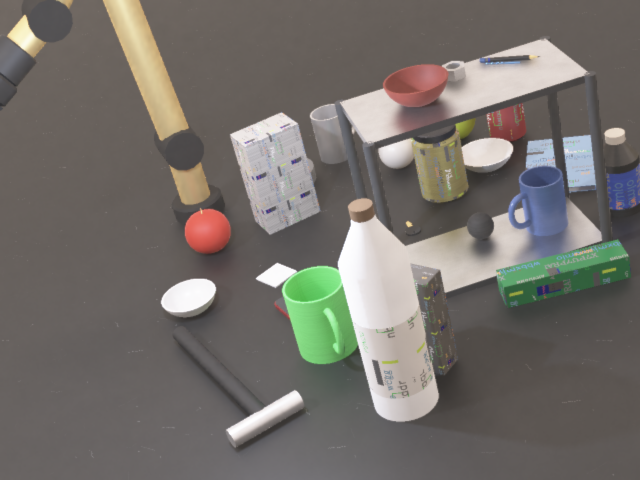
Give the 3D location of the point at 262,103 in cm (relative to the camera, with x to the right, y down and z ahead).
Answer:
(-12.5, -29.6, 245.0)

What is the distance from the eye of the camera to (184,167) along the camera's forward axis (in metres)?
2.002

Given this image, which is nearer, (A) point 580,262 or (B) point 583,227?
(A) point 580,262

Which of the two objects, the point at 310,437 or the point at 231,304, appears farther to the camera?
the point at 231,304

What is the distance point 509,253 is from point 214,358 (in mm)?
480

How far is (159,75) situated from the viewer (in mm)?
1927

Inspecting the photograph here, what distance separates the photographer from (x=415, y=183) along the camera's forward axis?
201.1cm

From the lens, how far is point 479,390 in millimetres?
1509

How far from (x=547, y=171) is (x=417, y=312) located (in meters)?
0.455

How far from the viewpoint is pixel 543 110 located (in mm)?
2136

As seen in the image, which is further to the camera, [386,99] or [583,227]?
[583,227]

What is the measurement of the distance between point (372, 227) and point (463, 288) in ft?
1.227

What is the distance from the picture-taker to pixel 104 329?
6.027 feet

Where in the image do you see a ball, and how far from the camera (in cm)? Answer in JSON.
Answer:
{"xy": [397, 154], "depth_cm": 202.8}

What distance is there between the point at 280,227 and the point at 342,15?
0.980 m

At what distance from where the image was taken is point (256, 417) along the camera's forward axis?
4.998ft

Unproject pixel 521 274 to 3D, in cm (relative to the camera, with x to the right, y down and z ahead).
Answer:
(29.3, 5.0, 164.1)

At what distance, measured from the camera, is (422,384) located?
4.822ft
